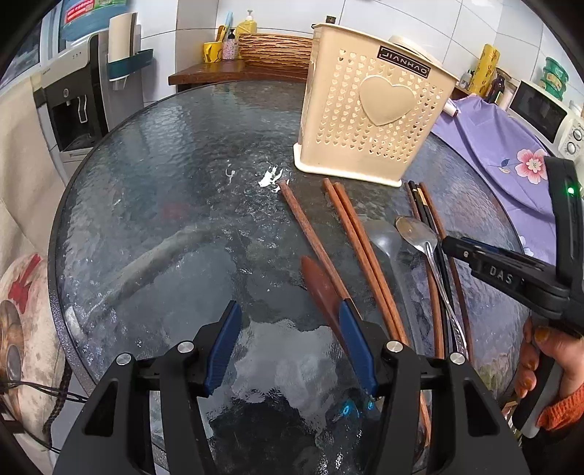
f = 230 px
Find the depth of the wooden spoon at (321, 289).
Options: 14.3 cm | 5.8 cm | 9.1 cm

14.3 cm

Find the depth of the surface at (459, 354).
Options: 9.5 cm | 3.9 cm | 6.1 cm

6.1 cm

Find the depth of the surface at (369, 299).
Options: 15.3 cm | 28.4 cm

15.3 cm

Find the depth of the surface at (304, 338).
Options: 19.2 cm | 13.1 cm

13.1 cm

Find the depth of the surface at (398, 353).
Options: 3.4 cm | 6.8 cm

6.8 cm

Find the depth of the surface at (248, 278).
Options: 14.9 cm | 8.1 cm

14.9 cm

How far is the surface at (275, 109) from where the picture was taken?
Options: 11.8 cm | 20.1 cm | 34.1 cm

34.1 cm

What is the depth value of the surface at (313, 428)?
Options: 5.0 cm | 18.7 cm | 9.7 cm | 36.2 cm

9.7 cm

